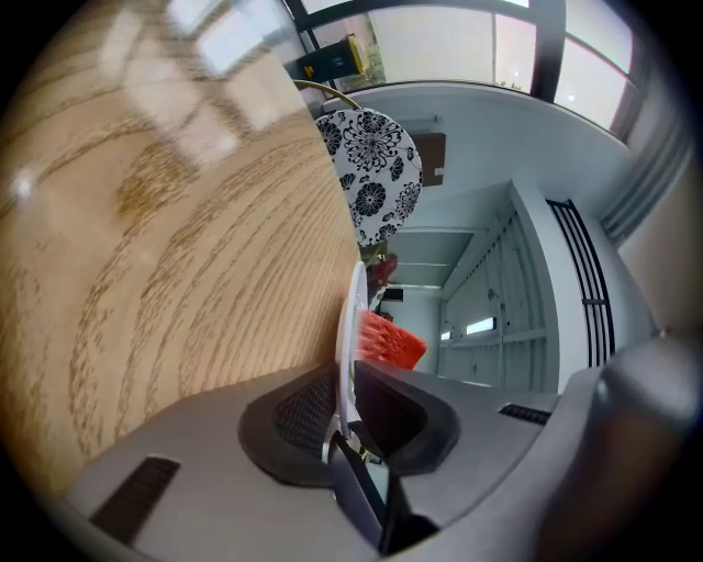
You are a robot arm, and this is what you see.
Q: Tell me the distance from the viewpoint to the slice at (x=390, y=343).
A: 5.2 in
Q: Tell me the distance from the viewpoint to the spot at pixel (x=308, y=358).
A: 3.6 in
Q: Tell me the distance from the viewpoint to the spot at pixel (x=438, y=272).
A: 149.3 in
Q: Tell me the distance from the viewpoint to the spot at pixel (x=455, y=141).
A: 51.4 in
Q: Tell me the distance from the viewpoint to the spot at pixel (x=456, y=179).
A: 68.1 in
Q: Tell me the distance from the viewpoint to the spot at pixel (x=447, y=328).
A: 154.6 in
